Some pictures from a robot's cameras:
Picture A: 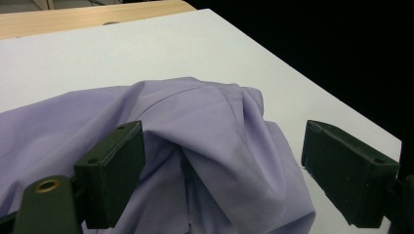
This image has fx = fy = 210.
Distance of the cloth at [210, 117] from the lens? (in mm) 118
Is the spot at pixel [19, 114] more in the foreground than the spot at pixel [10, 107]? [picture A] Yes
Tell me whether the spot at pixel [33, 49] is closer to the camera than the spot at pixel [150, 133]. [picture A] No
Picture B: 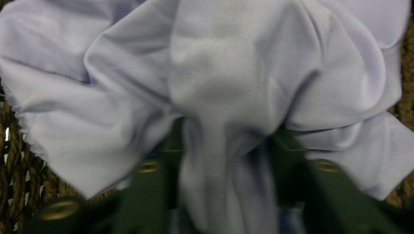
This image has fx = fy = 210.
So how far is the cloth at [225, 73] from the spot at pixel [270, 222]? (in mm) 68
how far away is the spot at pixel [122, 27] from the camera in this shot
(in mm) 95
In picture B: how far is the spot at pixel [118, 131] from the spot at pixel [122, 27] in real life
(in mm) 48
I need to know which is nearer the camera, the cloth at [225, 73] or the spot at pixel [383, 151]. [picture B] cloth at [225, 73]
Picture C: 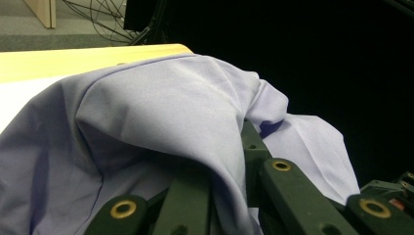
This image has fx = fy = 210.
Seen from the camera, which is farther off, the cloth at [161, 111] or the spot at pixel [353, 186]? spot at pixel [353, 186]
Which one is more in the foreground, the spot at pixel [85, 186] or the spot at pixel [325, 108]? spot at pixel [85, 186]
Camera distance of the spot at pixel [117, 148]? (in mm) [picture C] 102
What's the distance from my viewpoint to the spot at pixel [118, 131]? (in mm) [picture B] 102
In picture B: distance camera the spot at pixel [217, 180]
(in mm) 90
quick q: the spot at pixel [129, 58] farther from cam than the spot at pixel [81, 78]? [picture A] Yes
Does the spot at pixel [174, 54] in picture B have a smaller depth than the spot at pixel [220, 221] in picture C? No
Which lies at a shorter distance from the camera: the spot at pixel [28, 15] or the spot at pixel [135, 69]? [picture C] spot at pixel [135, 69]
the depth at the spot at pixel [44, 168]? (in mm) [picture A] 108
